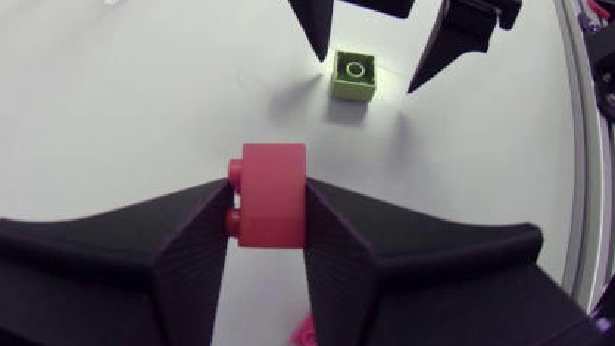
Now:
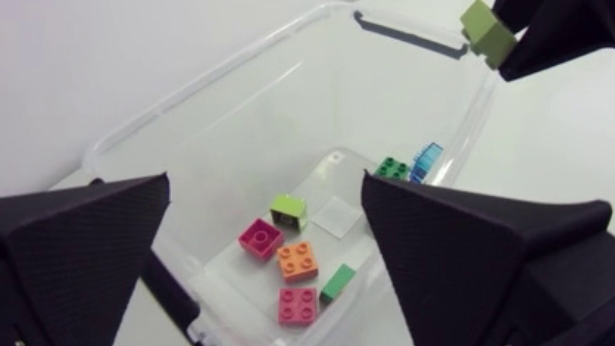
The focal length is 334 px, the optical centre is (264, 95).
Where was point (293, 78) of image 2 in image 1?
out of view
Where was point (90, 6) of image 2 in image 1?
out of view
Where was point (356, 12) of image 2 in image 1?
out of view
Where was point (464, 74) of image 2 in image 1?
out of view
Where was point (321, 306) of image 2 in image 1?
out of view
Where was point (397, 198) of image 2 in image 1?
on the gripper
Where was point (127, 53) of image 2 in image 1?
out of view
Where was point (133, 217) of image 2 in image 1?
on the gripper
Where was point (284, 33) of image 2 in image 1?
out of view
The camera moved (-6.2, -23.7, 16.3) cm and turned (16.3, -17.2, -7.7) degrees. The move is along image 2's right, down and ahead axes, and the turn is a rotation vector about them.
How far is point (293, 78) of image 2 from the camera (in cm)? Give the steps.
Same point in image 1: out of view, so can't triangulate
Depth by eye ≈ 31.8 cm
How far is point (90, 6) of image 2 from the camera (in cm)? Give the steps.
Same point in image 1: out of view, so can't triangulate
Depth by eye ≈ 38.7 cm
